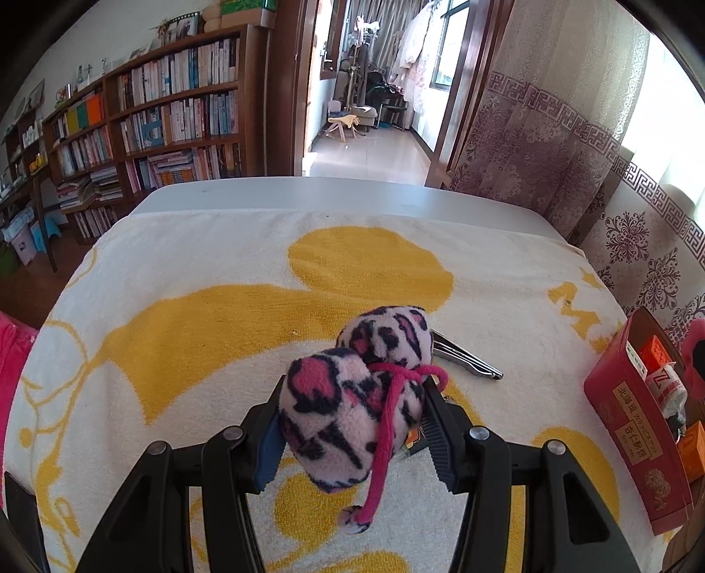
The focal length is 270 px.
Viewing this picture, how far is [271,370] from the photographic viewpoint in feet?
0.564

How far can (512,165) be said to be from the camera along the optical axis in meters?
0.402

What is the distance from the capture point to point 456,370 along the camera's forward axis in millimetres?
189

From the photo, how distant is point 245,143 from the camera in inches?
35.80

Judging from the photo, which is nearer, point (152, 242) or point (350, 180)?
point (152, 242)

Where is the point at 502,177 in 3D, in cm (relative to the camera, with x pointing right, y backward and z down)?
(28.7, -43.1, -26.1)

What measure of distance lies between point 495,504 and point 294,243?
0.266 meters

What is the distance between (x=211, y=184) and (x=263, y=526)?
1.531 ft

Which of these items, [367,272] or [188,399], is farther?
[367,272]

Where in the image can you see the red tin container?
(626, 423)

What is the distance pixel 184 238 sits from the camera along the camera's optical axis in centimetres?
25.7

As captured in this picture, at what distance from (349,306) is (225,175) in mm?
1222

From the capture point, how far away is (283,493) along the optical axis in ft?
0.391

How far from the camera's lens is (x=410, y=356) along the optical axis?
0.106 metres

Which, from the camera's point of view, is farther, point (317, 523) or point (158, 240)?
point (158, 240)

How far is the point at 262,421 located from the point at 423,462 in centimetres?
10.6

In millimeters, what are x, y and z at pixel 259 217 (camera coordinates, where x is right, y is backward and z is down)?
(-117, -298, -112)

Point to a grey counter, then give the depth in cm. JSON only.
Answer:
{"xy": [282, 194], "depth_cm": 35.3}

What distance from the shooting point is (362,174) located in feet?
7.122

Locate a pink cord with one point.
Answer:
(386,445)
